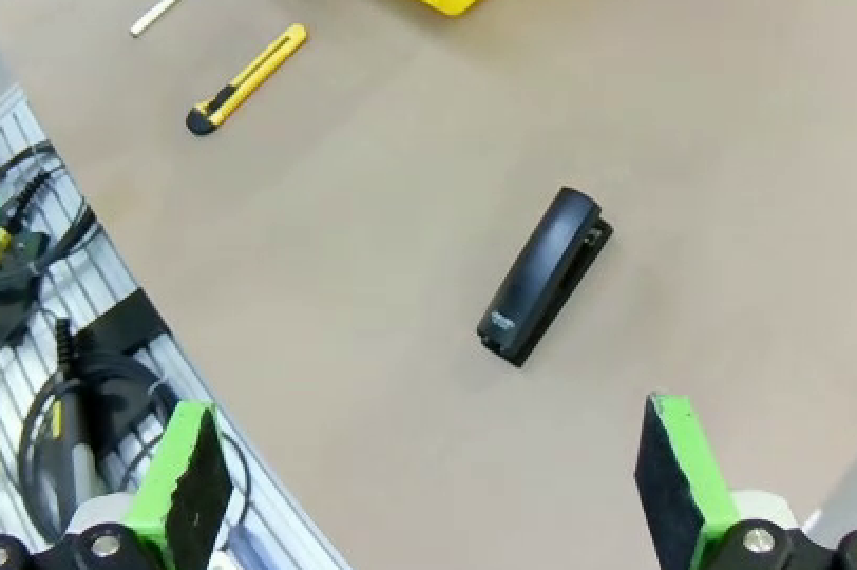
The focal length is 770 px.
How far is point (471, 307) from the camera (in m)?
0.53
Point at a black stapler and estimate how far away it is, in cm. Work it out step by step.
Pixel: (573, 233)
Edge pixels: (496, 351), (592, 202)
Span in pixels = √((592 − 496)² + (351 − 202)²) = 177 px
Physical span ≈ 11.4 cm
Depth = focal length × physical span / span in pixels = 770 × 11.4 / 177 = 49.6 cm
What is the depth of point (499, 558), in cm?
43.5
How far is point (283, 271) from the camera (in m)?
0.59
